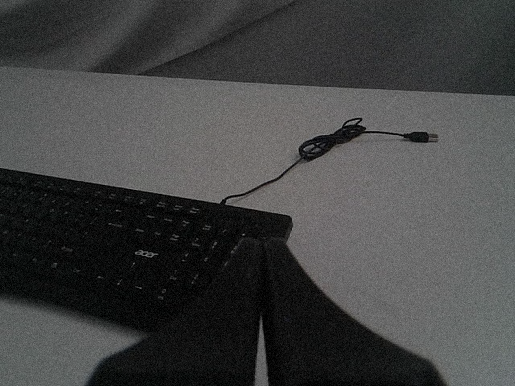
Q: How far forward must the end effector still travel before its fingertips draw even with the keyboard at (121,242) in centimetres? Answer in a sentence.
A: The forward offset of the keyboard at (121,242) from the gripper's fingertips along the gripper's axis is 22.4 centimeters.
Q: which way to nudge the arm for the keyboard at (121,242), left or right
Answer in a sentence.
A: Aligning the TCP with the keyboard at (121,242) requires a shift to the left.
